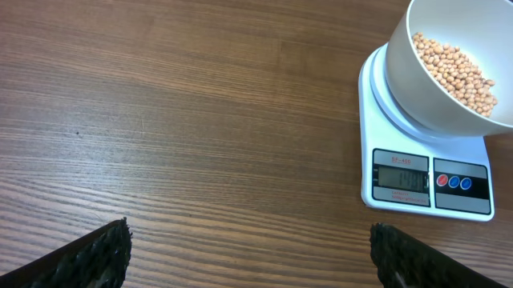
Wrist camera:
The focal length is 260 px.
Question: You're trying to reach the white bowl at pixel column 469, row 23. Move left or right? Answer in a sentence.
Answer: To bring the tool in line with the white bowl at pixel column 469, row 23, nudge it right.

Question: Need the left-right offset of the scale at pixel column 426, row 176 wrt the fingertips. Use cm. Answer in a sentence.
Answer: The off-center distance of the scale at pixel column 426, row 176 from the gripper centerline is 18.4 centimeters to the right.

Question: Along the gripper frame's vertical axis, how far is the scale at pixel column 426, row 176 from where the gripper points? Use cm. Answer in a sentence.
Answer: The TCP, moving up or down in the end effector's frame to center on the scale at pixel column 426, row 176, needs to go 8.2 centimeters down.

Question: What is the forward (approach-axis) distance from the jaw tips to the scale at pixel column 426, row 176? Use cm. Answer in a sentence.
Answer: The approach-axis offset between the TCP and the scale at pixel column 426, row 176 is 16.6 centimeters.

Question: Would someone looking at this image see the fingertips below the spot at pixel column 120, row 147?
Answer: Yes.

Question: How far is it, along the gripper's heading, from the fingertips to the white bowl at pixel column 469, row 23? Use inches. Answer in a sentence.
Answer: The white bowl at pixel column 469, row 23 lies ahead of the gripper tips, along the gripper axis, by 10.1 inches.

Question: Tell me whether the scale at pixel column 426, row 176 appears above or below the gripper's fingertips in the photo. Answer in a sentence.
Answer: In the photo, the scale at pixel column 426, row 176 is above the gripper's fingertips.

